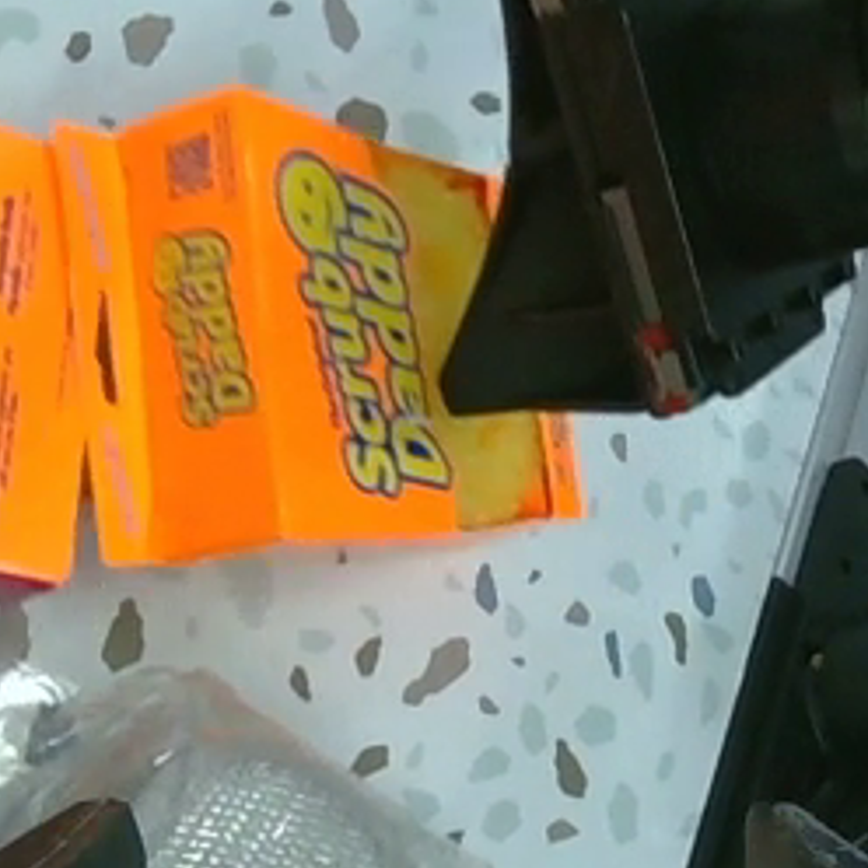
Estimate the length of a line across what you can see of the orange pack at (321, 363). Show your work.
Real size ≈ 10.2 cm
Opposite edges: (298, 113), (339, 542)
Size in pixels = √((339 − 298)² + (542 − 113)²) = 431 px
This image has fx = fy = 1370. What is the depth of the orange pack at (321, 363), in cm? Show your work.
Depth = focal length × real size ÷ size in pixels = 1370 × 10.2 ÷ 431 = 32.4 cm
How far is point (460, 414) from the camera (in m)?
0.35
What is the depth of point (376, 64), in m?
0.44
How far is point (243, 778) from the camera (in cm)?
30.5
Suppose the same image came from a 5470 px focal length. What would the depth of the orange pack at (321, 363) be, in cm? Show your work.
Depth = focal length × real size ÷ size in pixels = 5470 × 10.2 ÷ 431 = 129.5 cm
